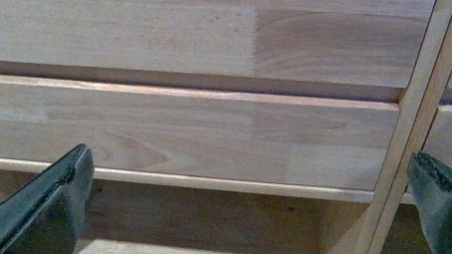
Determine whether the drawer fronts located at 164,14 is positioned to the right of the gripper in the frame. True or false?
false
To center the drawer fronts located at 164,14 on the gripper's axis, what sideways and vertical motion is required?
5.8 cm left / 7.5 cm down
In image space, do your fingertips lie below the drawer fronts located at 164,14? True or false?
true
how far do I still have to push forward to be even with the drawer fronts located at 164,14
30.4 cm
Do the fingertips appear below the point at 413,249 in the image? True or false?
false
